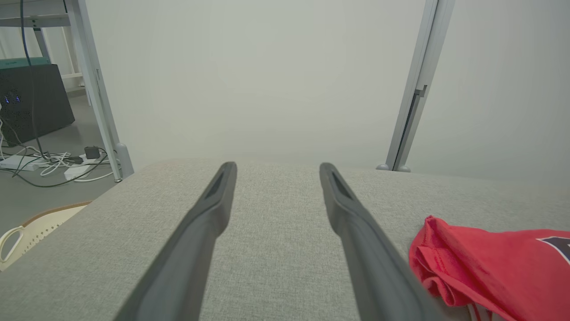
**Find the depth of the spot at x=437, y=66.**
Roughly 0.602 meters

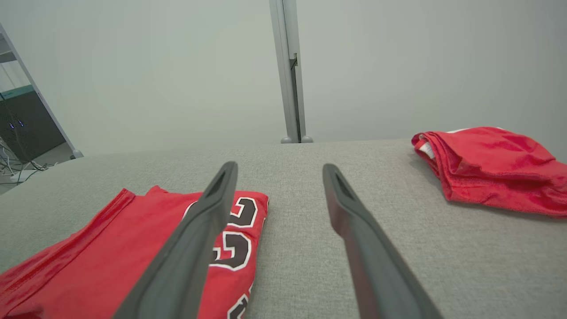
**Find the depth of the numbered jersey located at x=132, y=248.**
Roughly 0.207 meters

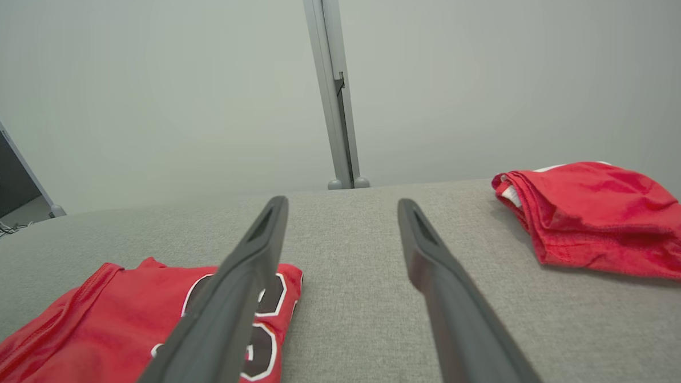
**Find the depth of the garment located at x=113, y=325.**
Roughly 0.211 meters

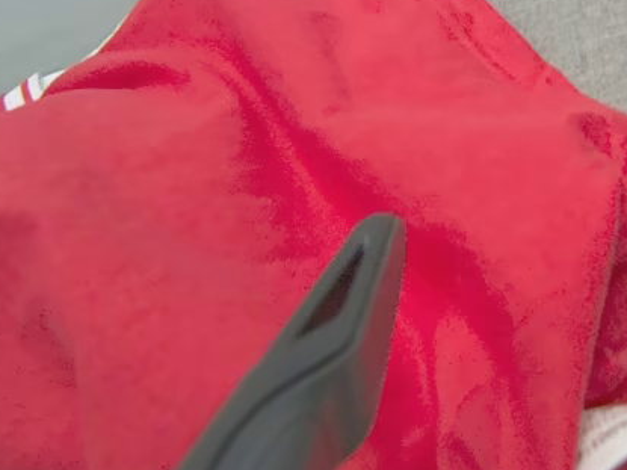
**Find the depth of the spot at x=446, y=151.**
Roughly 0.164 meters

